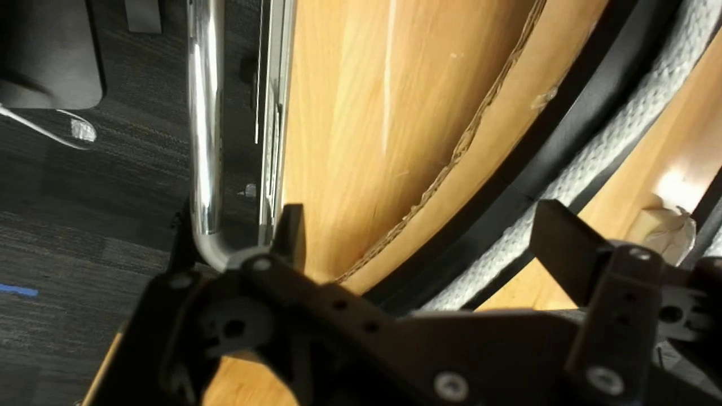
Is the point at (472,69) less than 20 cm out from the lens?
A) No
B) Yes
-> A) No
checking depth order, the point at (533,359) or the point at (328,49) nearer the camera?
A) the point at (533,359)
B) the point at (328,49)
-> A) the point at (533,359)
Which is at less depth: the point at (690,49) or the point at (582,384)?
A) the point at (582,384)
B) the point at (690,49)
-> A) the point at (582,384)
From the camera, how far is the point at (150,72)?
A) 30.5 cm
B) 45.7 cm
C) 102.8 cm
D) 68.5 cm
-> C) 102.8 cm
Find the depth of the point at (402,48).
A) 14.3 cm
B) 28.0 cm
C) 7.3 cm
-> B) 28.0 cm
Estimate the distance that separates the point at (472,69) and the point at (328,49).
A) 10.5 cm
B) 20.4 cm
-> A) 10.5 cm
